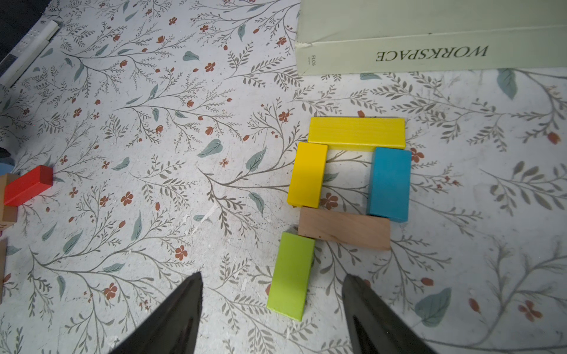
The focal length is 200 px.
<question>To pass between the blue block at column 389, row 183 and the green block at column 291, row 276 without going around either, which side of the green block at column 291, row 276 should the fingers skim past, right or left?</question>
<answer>right</answer>
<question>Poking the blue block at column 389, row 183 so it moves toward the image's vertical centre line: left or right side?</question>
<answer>right</answer>
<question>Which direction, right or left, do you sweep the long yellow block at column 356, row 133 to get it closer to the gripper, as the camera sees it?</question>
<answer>left</answer>
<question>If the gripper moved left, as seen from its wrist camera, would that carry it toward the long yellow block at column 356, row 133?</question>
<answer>no</answer>
